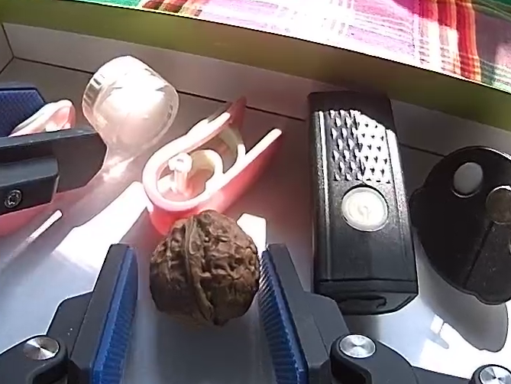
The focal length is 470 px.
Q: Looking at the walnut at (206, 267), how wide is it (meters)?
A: 0.027 meters
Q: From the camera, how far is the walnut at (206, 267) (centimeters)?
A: 10.7 centimeters
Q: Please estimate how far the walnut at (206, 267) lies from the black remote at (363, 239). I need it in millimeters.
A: 40 millimeters
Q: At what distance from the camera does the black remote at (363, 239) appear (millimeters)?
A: 110 millimeters
